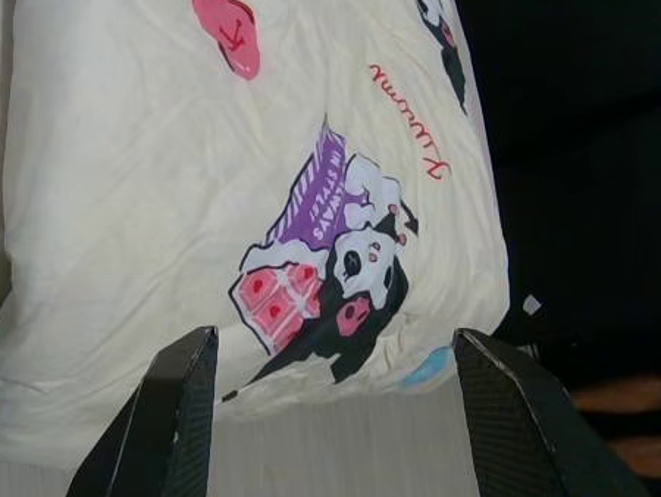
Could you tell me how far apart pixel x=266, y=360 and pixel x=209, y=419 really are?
approximately 30.5cm
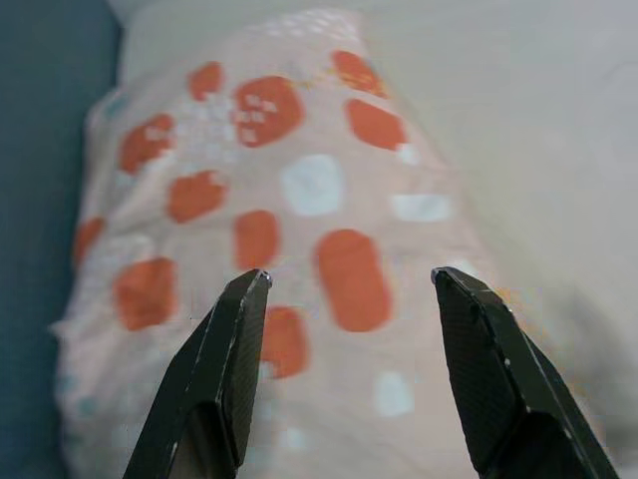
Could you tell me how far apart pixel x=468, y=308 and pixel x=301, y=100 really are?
approximately 30.6cm
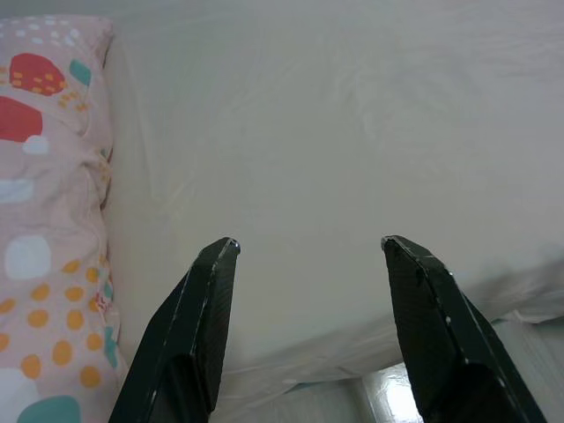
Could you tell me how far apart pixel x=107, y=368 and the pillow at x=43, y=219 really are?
approximately 14.1cm
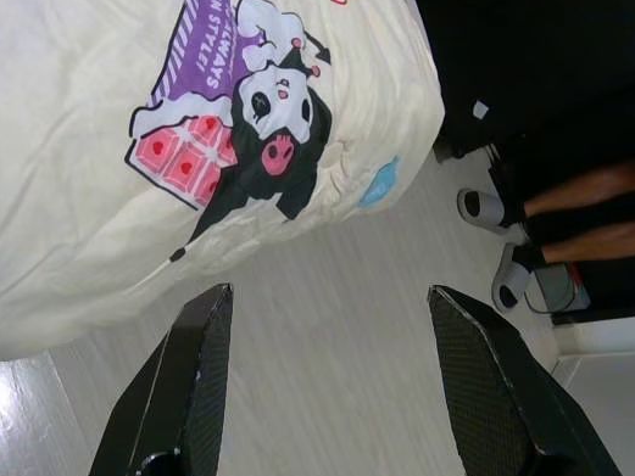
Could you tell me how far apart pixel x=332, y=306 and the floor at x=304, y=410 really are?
approximately 23.5cm
